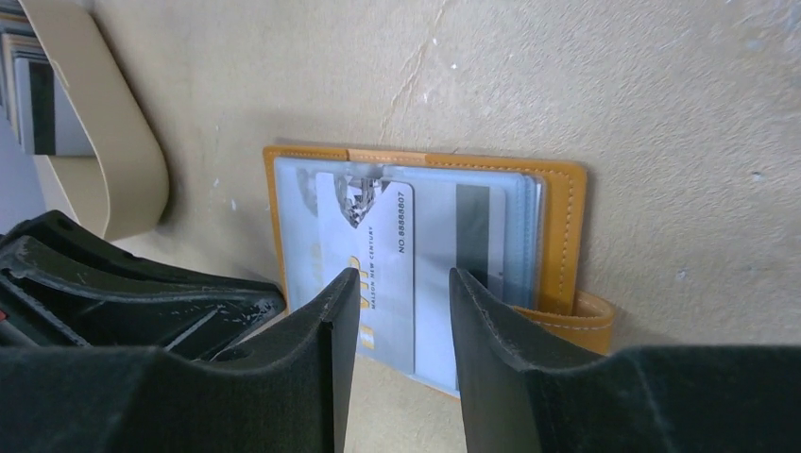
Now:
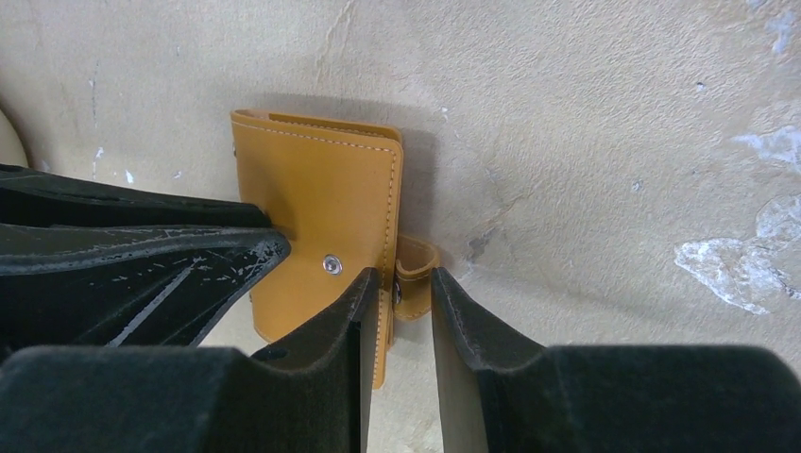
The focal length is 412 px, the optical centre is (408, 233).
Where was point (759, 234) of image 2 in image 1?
out of view
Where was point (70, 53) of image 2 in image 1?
[206, 104]
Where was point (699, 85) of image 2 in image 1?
[756, 175]
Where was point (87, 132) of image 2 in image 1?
[210, 165]
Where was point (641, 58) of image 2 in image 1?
[688, 141]
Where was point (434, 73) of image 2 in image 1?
[481, 141]
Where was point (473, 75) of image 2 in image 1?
[517, 145]
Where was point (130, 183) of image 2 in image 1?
[234, 210]
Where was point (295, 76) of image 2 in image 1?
[364, 135]
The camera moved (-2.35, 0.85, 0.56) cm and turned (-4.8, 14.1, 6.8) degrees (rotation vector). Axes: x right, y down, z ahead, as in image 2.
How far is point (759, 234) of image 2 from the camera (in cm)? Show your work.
In image 1: out of view, so can't triangulate
Depth by eye: about 12.1 cm
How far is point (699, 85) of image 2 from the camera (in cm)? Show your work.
In image 1: (756, 175)
Lens distortion: small
Without the rotation = (756, 175) rotated by (4.8, -14.1, -6.8) degrees = (605, 121)
Disparity in x = 605 - 699 = -94 px
Pixels from centre = 605 - 408 = 197 px
Depth = (focal length * move right - pixels from centre * move ahead) / disparity = (412 * (-2.35) - 197 * 0.56) / (-94) = (-968.2 - 110.32) / (-94) = -1078.52 / (-94) = 11.5 cm
